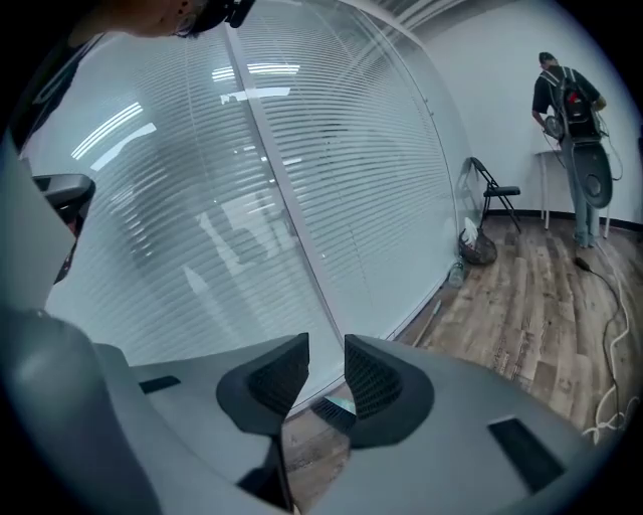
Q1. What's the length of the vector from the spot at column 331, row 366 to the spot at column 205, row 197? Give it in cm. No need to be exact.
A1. 67

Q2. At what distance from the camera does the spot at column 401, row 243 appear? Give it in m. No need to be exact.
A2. 0.60

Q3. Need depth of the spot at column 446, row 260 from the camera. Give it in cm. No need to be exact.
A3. 86

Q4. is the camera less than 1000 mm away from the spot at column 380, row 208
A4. Yes

